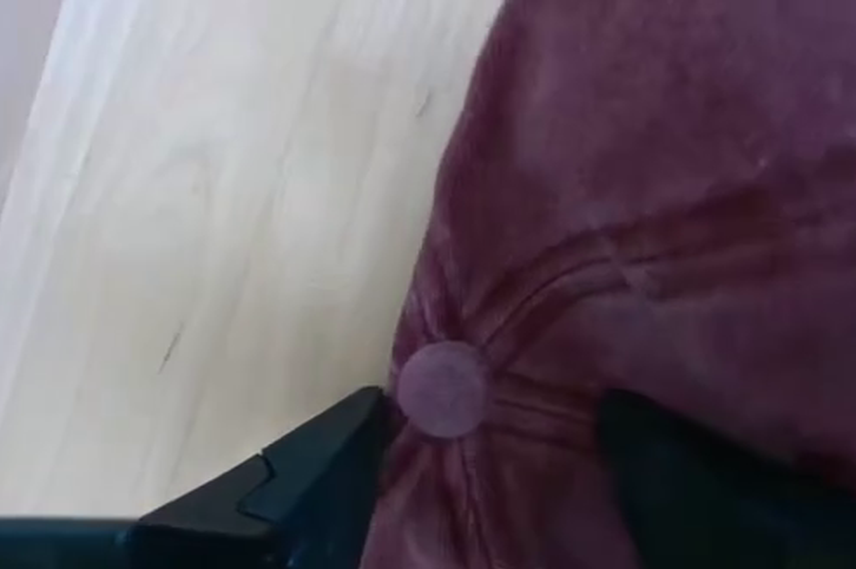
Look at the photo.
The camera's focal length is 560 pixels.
Prompt: Suppose the image is cut in two down the middle and only the right piece is saved. Is the part of the maroon fabric near (x=705, y=248) in the saved piece?
(A) no
(B) yes
Response: (B) yes

Prompt: Suppose a fan blew on the maroon fabric near (x=705, y=248) from the side that faces the centre of the picture. Which way would it get pushed, left or right?
(A) left
(B) right
Response: (B) right

